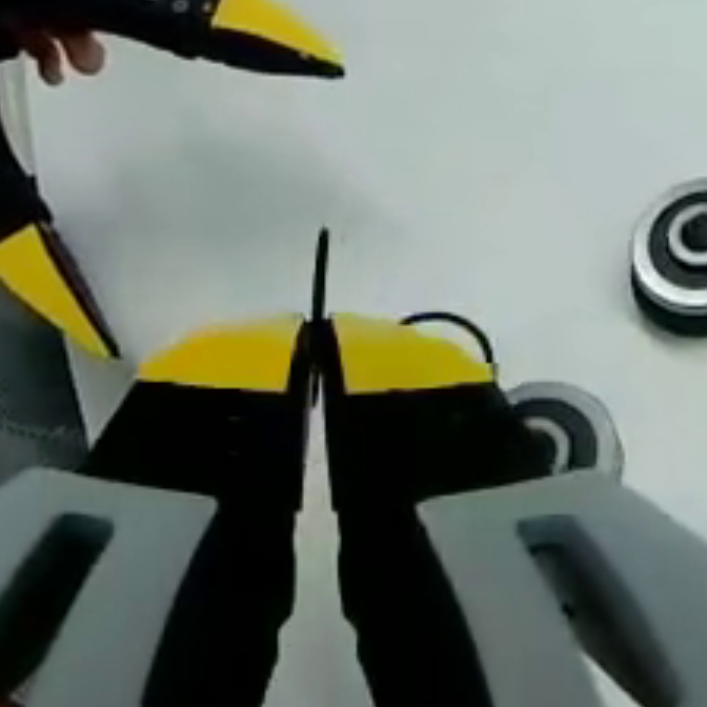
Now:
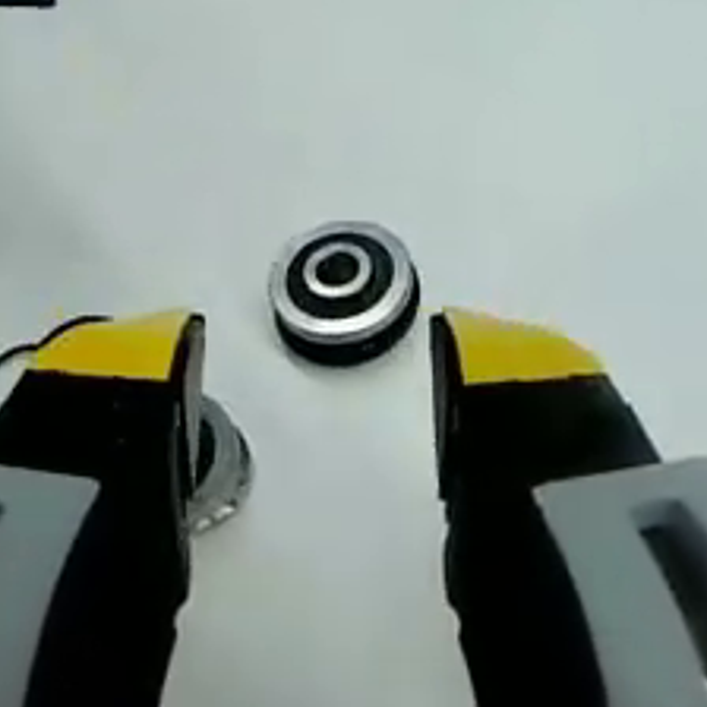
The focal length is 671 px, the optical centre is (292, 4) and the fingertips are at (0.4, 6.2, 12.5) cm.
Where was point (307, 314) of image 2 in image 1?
[673, 284]
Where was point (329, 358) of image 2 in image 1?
[695, 329]
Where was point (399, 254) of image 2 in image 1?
out of view
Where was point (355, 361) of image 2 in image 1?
out of view
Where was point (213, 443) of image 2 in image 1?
[550, 434]
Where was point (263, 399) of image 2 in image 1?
[625, 382]
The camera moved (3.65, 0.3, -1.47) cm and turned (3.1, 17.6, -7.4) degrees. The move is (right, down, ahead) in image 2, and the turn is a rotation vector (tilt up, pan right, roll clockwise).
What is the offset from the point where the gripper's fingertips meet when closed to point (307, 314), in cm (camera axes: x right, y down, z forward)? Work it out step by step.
Same point in image 1: (673, 284)
Lens distortion: too large to triangulate
Estimated depth: about 17.3 cm
Right of the camera: about 0.4 cm
Down from the camera: about 8.7 cm
From the fingertips = (right, down, depth) - fingertips = (0.4, 8.7, 17.3) - (0.4, 6.2, 12.5) = (0.0, 2.5, 4.8) cm
Between the fingers? no
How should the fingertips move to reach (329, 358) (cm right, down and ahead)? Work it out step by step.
Same point in image 1: (695, 329)
Lens distortion: too large to triangulate
Estimated depth: about 17.1 cm
Right of the camera: about 1.0 cm
Down from the camera: about 10.0 cm
From the fingertips = (right, down, depth) - fingertips = (1.0, 10.0, 17.1) - (0.4, 6.2, 12.5) = (0.6, 3.8, 4.6) cm
Between the fingers? no
